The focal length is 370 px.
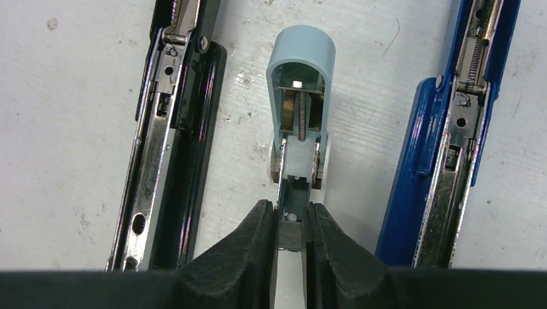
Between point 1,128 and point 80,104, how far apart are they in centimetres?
4.9

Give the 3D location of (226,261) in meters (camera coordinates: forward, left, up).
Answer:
(0.085, 0.011, -0.025)

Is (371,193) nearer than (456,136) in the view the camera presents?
No

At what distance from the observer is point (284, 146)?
152 millimetres

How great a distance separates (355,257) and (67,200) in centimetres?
17.8

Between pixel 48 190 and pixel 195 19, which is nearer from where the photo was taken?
pixel 195 19

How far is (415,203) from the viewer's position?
0.160 meters

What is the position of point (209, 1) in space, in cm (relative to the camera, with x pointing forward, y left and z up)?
(17.3, 2.9, 7.1)

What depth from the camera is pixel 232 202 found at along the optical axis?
0.629 feet

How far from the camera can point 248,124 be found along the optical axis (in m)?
0.191

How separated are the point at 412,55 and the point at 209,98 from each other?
0.103 m

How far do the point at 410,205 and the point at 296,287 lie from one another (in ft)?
0.233

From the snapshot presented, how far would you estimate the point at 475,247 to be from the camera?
0.563 ft

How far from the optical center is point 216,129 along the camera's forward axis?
0.194m

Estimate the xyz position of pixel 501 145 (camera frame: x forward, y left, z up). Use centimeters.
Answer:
(17.1, -11.1, 0.5)

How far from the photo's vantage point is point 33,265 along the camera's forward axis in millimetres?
211

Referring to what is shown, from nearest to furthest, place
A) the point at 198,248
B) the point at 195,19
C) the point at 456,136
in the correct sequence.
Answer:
the point at 456,136 < the point at 195,19 < the point at 198,248

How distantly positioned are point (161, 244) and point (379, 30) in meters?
0.149

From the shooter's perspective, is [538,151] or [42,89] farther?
[42,89]

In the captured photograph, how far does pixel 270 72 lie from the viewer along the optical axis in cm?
12.0

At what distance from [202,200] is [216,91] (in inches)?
2.24

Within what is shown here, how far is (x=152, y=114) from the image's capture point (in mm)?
168

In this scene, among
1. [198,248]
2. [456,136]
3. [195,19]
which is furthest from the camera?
[198,248]
